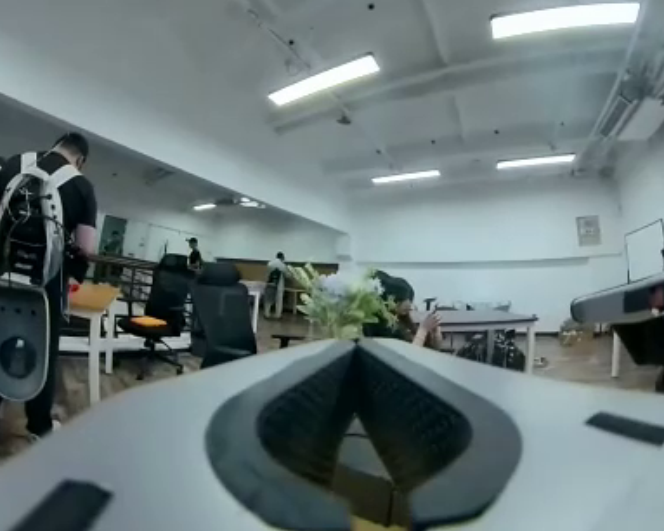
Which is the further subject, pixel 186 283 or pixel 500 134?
pixel 500 134

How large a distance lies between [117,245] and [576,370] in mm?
7300

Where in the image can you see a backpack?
(35, 231)

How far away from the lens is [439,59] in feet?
7.218

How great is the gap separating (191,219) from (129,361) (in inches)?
124.78

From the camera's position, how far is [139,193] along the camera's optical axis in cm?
441.1

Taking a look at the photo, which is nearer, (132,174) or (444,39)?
(444,39)

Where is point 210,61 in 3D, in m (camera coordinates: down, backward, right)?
(-2.422, -2.467, -1.559)

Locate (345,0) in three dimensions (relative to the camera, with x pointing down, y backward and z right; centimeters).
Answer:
(-242.5, -167.1, 9.0)

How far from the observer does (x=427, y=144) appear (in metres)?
3.789

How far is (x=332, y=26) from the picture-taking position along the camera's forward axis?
6.526ft

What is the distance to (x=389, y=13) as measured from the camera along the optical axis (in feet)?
5.748

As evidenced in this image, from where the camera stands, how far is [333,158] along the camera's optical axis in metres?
4.586

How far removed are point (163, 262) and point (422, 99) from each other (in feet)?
11.822

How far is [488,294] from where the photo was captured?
14.295 ft

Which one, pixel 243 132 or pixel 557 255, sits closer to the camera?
pixel 243 132

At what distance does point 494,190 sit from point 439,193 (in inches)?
42.32

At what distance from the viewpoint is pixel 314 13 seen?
183.1 cm
